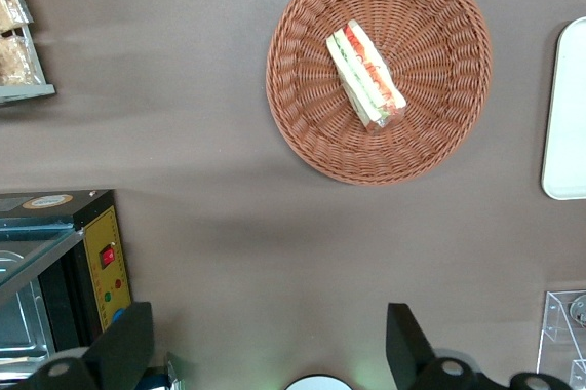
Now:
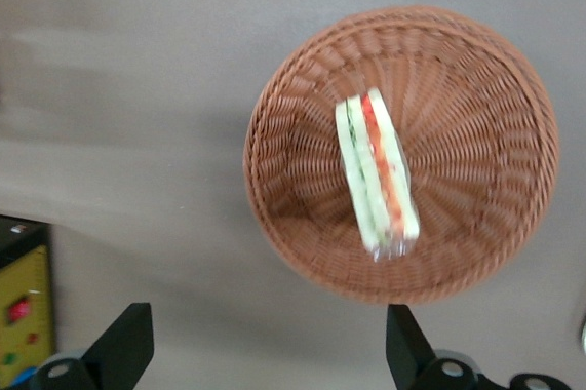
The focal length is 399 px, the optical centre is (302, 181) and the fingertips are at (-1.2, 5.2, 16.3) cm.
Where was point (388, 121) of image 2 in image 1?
[367, 38]
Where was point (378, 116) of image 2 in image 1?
[358, 37]
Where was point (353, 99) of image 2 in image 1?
[337, 31]
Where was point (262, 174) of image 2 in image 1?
[282, 101]
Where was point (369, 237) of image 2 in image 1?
[373, 113]
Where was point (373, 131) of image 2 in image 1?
[357, 47]
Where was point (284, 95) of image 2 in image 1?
[288, 38]
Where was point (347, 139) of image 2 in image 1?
[340, 57]
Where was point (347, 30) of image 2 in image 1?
out of view
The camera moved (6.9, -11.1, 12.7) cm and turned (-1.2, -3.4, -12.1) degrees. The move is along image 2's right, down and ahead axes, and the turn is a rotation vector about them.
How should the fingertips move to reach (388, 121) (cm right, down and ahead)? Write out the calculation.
Same point in image 1: (367, 38)
Lens distortion: small
Corrected for the turn = (367, 38) rotated by (1.2, 3.4, 12.1) degrees = (422, 46)
Disparity in y = 46 - 121 = -75 px
Pixels from centre = 46 - 181 = -135 px
Depth = (focal length · move down - pixels from centre · move ahead) / disparity = (399 · (-11.1) - (-135) · 12.7) / (-75) = (-4428.9 - (-1714.5)) / (-75) = -2714.4 / (-75) = 36.2 cm
Right of the camera = (x - centre x) · depth / focal length = (388 - 302) · 36.2 / 399 = 7.8 cm
Down from the camera = (y - centre y) · depth / focal length = (121 - 181) · 36.2 / 399 = -5.4 cm
Offset = (right, down, depth) - fingertips = (7.8, -5.4, 36.2) - (-1.2, 5.2, 16.3) = (9.0, -10.6, 19.9) cm
Between the fingers? no
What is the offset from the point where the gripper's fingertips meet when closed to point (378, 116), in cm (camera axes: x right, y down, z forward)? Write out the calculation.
Same point in image 1: (358, 37)
Lens distortion: small
Corrected for the turn = (358, 37) rotated by (1.2, 3.4, 12.1) degrees = (413, 43)
Disparity in y = 43 - 116 = -73 px
Pixels from centre = 43 - 181 = -138 px
Depth = (focal length · move down - pixels from centre · move ahead) / disparity = (399 · (-11.1) - (-138) · 12.7) / (-73) = (-4428.9 - (-1752.6)) / (-73) = -2676.3 / (-73) = 36.7 cm
Right of the camera = (x - centre x) · depth / focal length = (378 - 302) · 36.7 / 399 = 7.0 cm
Down from the camera = (y - centre y) · depth / focal length = (116 - 181) · 36.7 / 399 = -6.0 cm
Offset = (right, down, depth) - fingertips = (7.0, -6.0, 36.7) - (-1.2, 5.2, 16.3) = (8.2, -11.2, 20.4) cm
Between the fingers? no
